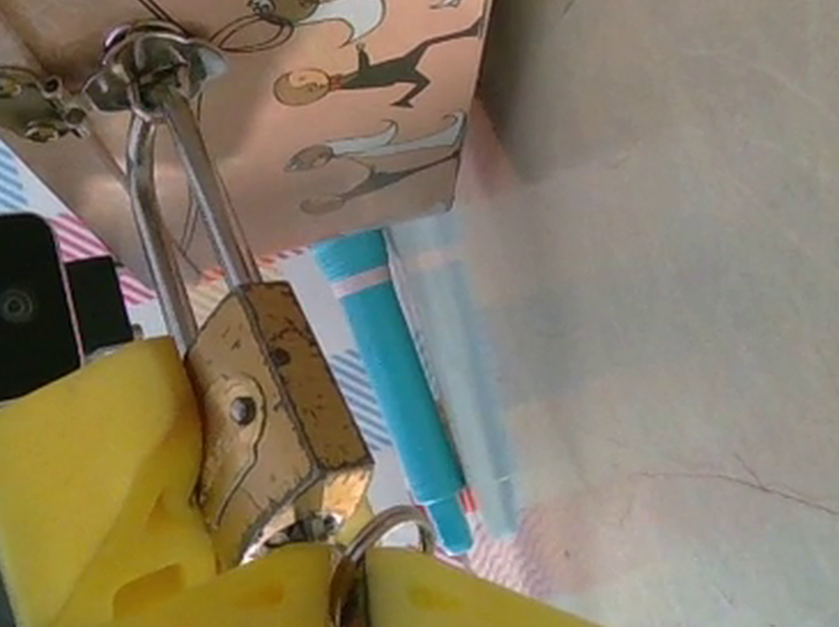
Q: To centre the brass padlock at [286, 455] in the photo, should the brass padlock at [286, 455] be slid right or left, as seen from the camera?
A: right
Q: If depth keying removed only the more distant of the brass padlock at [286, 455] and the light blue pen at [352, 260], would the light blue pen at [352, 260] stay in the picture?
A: no
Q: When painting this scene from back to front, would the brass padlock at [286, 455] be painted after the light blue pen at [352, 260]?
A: yes
